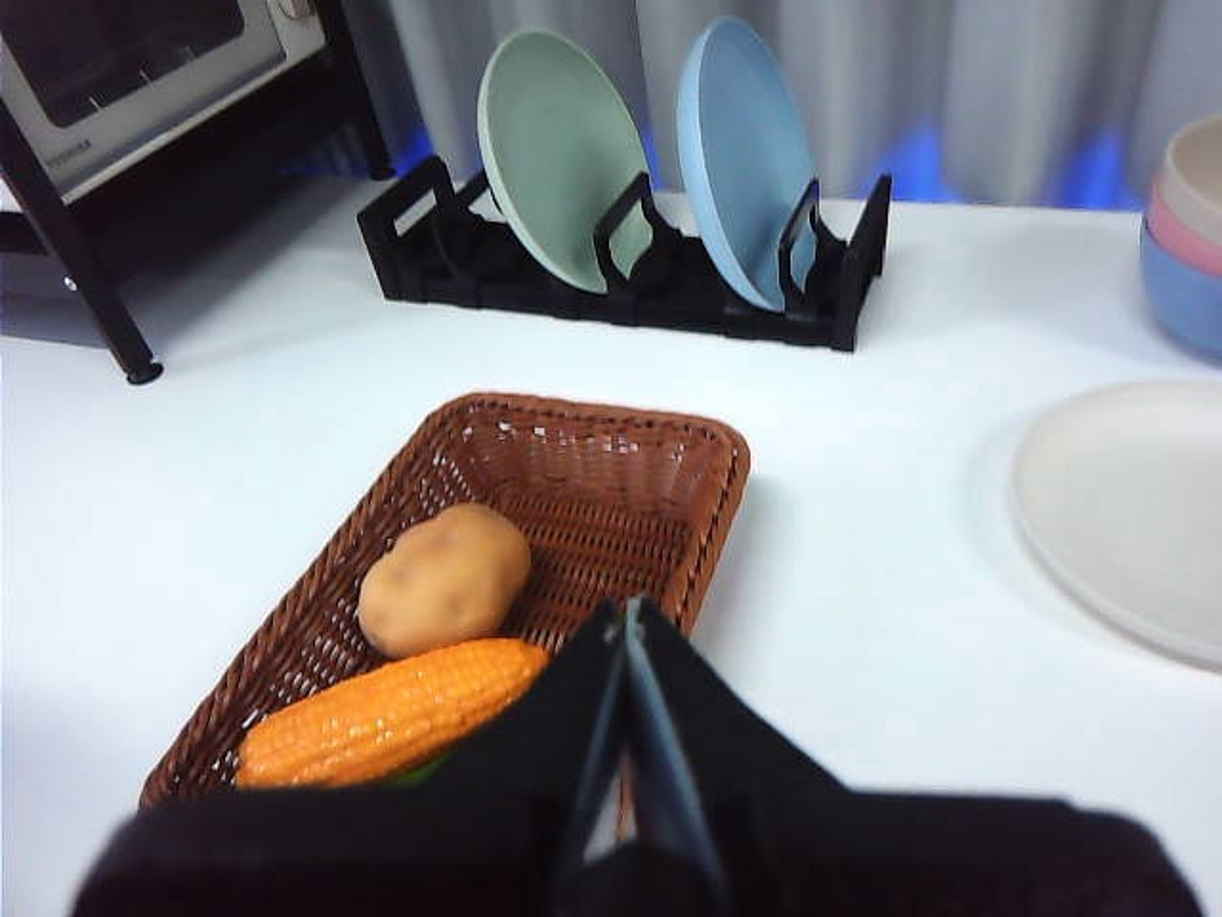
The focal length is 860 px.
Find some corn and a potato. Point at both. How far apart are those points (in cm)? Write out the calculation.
Corn: pixel (384, 721), depth ≈ 36.0 cm
Potato: pixel (447, 583), depth ≈ 39.5 cm
Gap in the image plane ≈ 5.5 cm
Depth gap = 39.5 − 36.0 = 3.5 cm
Total distance = √(gap in the image plane² + depth gap²) = √(5.5² + 3.5²) = 6.5 cm
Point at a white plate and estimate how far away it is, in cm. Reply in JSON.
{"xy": [1117, 469], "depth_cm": 48.3}
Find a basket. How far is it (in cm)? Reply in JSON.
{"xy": [621, 495], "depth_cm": 49.3}
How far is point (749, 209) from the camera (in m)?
0.613
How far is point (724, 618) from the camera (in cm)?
44.8
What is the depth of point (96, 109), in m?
0.607
